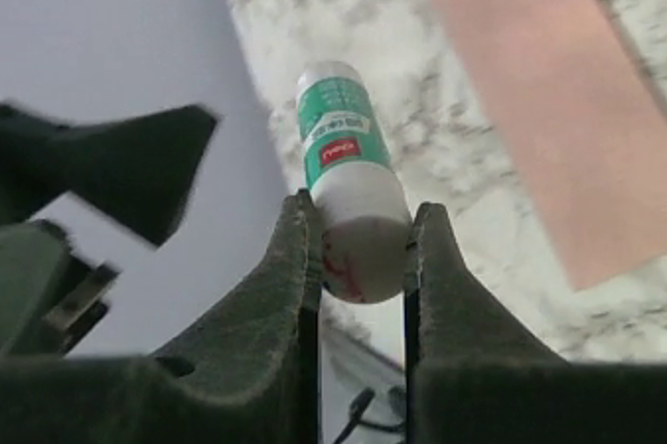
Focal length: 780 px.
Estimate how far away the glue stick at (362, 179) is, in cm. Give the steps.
Actual size ≈ 1.7 cm
Endpoints: (309, 189), (393, 174)
Size in pixels = √((393 - 309)² + (189 - 174)²) = 85 px
Depth = focal length × actual size / size in pixels = 780 × 1.7 / 85 = 15.6 cm
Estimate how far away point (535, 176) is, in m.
0.349
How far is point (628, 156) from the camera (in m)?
0.287
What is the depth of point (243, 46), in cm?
80.6
